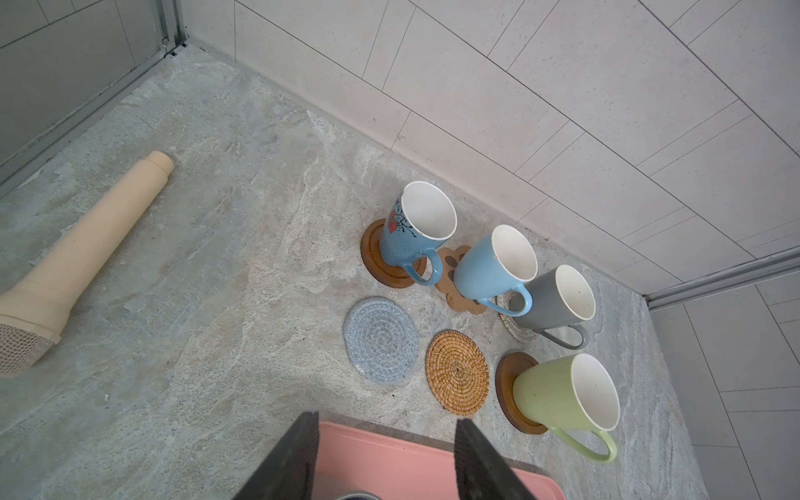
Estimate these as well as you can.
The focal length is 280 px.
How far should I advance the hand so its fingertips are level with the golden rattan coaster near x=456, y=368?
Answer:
approx. 23.6 centimeters
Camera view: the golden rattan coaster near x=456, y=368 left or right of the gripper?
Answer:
right
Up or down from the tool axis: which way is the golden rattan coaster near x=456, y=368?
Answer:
down
